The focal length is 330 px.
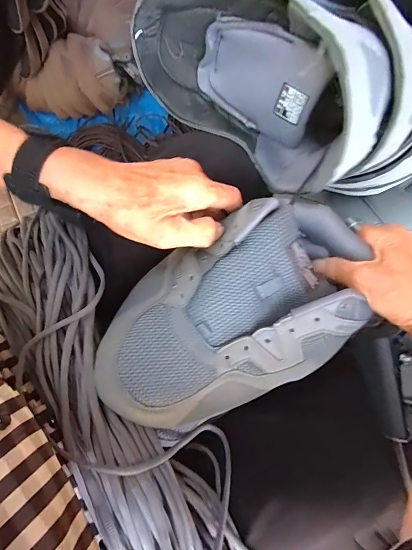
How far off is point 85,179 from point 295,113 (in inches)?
7.61

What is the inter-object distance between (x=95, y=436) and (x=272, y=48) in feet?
1.13

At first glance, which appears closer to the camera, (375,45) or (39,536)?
(39,536)

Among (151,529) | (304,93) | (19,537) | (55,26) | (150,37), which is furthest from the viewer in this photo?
(55,26)

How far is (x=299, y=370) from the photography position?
0.952ft

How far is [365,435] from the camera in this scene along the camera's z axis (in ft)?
0.95

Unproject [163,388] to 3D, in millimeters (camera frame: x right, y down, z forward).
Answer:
(-33, 81, 250)

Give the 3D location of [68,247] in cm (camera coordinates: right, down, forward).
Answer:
(-13.1, -2.7, 30.1)

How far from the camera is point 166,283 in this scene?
0.888ft

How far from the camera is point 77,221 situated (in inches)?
12.23

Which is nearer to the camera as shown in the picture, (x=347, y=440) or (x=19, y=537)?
(x=19, y=537)

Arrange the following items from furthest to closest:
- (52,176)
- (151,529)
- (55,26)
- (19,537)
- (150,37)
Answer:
(55,26), (150,37), (151,529), (52,176), (19,537)

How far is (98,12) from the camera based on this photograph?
63.8 cm

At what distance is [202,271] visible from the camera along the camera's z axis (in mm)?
251

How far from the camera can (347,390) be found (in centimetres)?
30.4

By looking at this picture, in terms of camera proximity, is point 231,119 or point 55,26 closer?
point 231,119

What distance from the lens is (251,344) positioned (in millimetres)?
260

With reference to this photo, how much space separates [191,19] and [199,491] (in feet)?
1.34

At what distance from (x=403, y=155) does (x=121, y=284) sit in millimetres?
278

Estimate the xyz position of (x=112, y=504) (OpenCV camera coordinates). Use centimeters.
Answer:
(-6.9, 16.5, 25.0)

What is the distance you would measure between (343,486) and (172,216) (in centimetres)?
24.5

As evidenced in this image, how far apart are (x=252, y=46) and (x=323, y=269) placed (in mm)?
207

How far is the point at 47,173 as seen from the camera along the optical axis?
0.734 ft
